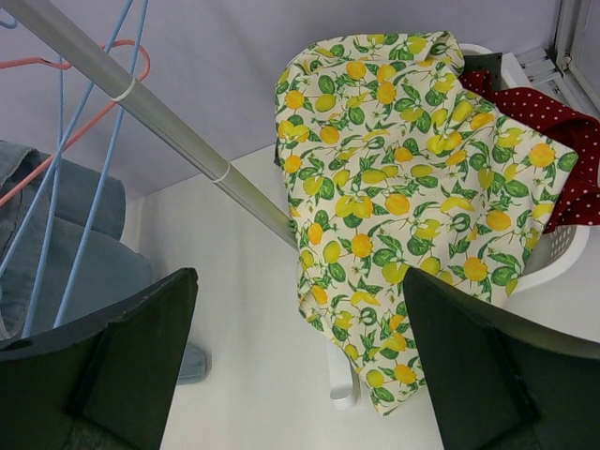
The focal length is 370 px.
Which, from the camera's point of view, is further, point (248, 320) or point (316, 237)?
point (248, 320)

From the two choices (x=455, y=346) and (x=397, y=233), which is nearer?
(x=455, y=346)

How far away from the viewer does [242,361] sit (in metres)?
0.518

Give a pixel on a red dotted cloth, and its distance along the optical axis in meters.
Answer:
(554, 123), 0.378 meters

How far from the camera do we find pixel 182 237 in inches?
26.80

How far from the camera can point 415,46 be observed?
425 mm

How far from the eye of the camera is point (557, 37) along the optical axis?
53.2 centimetres

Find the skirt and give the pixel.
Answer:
[85,252]

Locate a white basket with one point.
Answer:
(554, 248)

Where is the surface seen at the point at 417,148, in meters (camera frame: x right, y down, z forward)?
(0.122, -0.086, 0.393)

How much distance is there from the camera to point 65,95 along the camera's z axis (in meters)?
0.560

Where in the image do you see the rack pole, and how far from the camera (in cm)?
[168,127], 26.8 cm

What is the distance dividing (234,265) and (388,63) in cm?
37.4

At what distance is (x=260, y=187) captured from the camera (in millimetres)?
659

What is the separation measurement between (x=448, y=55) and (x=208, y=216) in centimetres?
46.2

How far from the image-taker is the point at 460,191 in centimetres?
34.5

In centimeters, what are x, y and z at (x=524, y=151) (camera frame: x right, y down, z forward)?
(21.9, -7.7, 36.1)

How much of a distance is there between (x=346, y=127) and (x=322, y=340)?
0.271m

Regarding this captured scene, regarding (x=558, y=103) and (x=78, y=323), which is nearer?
(x=78, y=323)

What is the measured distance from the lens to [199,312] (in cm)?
58.5

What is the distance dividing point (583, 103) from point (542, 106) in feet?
0.587
